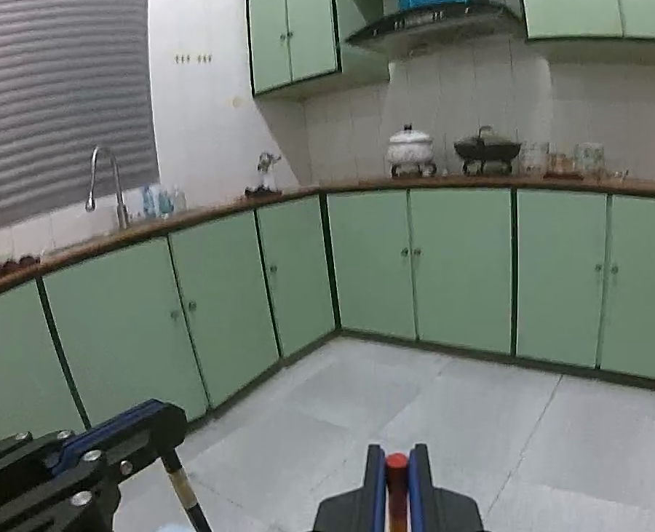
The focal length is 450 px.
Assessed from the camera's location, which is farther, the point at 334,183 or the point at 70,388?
the point at 334,183

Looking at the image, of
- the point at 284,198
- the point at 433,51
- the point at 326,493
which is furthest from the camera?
the point at 433,51

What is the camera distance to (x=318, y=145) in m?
2.806

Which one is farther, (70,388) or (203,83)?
(203,83)

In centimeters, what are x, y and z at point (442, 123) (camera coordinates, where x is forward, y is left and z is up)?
(224.8, -58.2, 77.7)

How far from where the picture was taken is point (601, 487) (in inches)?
37.71

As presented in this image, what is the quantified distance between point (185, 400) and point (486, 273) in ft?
4.240

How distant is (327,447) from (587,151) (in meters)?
1.432

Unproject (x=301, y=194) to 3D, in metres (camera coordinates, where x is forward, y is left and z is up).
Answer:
(2.093, 0.125, 0.337)

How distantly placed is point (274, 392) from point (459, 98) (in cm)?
170.6

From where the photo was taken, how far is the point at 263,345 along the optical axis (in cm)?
191.2

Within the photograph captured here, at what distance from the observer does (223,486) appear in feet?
4.160

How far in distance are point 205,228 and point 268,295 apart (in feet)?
1.469

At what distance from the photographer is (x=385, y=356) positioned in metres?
2.029

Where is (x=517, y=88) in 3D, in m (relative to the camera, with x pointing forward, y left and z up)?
(1.945, -0.885, 0.916)

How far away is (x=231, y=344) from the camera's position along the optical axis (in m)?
1.770

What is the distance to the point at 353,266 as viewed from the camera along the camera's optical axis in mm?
2177

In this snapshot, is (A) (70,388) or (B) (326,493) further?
(A) (70,388)

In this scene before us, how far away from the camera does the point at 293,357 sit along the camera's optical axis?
2.113m

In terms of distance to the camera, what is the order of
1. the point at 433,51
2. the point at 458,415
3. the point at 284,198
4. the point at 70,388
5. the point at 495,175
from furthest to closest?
the point at 433,51 > the point at 284,198 > the point at 495,175 > the point at 458,415 > the point at 70,388

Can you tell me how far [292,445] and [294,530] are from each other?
0.411 metres

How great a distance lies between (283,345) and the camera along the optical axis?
2.026m

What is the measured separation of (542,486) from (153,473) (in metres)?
1.284
